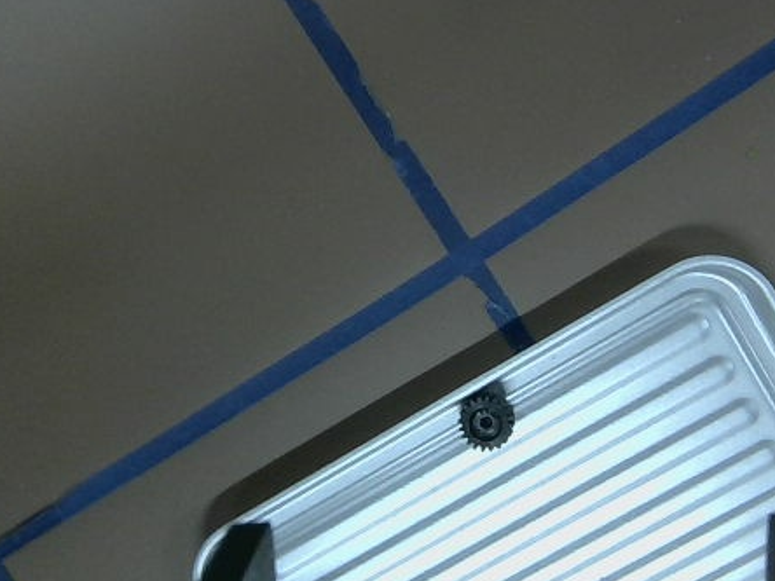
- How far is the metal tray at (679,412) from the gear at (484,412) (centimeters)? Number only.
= 7.8
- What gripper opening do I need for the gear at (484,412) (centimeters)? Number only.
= 2.0
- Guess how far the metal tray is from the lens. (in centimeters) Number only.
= 32.3
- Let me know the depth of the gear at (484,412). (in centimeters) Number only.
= 31.8
